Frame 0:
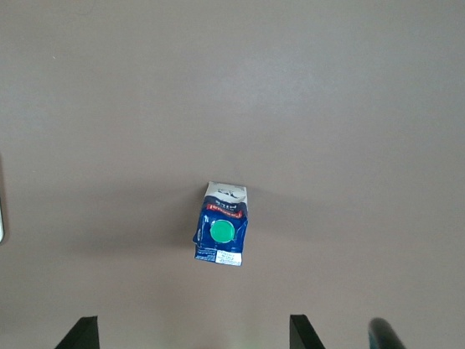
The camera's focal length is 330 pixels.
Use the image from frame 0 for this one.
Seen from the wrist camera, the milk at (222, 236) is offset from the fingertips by 2.3 cm to the right.
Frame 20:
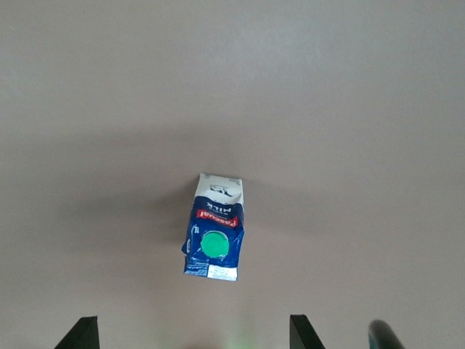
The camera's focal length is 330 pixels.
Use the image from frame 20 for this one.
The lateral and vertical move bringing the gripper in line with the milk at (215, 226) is 1.3 cm to the right and 0.1 cm up.
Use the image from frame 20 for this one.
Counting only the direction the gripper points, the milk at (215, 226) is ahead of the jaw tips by 24.7 cm.
